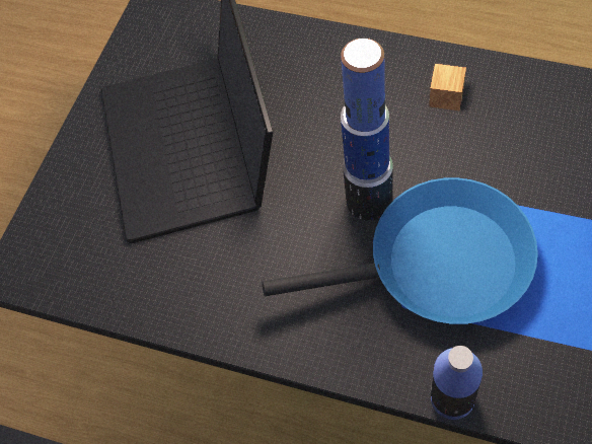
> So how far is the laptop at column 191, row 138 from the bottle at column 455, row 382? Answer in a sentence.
The 3D distance between the laptop at column 191, row 138 and the bottle at column 455, row 382 comes to 0.62 meters.
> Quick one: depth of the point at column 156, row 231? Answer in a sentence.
The depth at the point at column 156, row 231 is 1.34 meters.
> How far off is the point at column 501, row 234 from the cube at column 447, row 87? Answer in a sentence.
As the crow flies, the cube at column 447, row 87 to the point at column 501, row 234 is 0.26 meters.
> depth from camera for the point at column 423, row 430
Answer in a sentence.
As far as I can tell, the point at column 423, row 430 is 1.80 meters from the camera.
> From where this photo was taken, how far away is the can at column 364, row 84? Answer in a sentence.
The can at column 364, row 84 has a depth from the camera of 1.04 meters.
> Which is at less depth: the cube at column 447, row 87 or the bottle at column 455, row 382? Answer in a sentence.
Checking the cube at column 447, row 87 against the bottle at column 455, row 382, the one with less depth is the bottle.
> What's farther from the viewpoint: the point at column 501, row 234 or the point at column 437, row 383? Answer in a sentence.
In this photo, of the point at column 501, row 234 and the point at column 437, row 383, the more distant one is the point at column 501, row 234.
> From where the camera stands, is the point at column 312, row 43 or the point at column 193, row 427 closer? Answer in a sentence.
Depth-wise, of the point at column 312, row 43 and the point at column 193, row 427, the nearer is the point at column 312, row 43.
